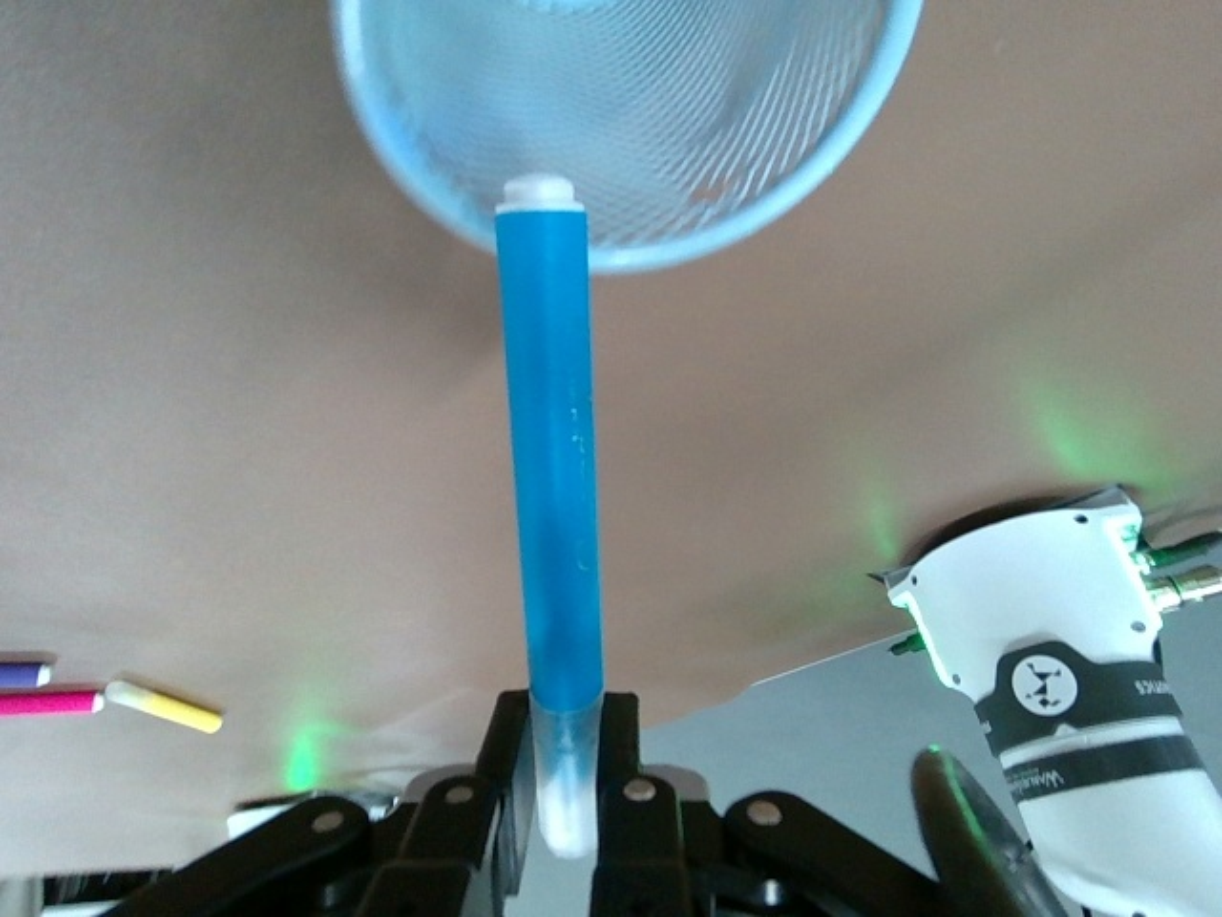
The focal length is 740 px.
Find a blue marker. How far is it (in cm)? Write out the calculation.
Location: (552, 495)
Endpoints: (518, 518), (598, 515)
Size in the image = sqrt((598 - 518)^2 + (518 - 515)^2) = 80 px
Actual size ≈ 1.4 cm
Depth = focal length * actual size / size in the image = 740 * 1.4 / 80 = 12.9 cm
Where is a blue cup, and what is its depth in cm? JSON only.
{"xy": [632, 113], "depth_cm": 15.9}
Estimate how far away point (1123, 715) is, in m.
0.451
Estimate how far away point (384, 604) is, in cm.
51.5
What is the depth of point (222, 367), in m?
0.294
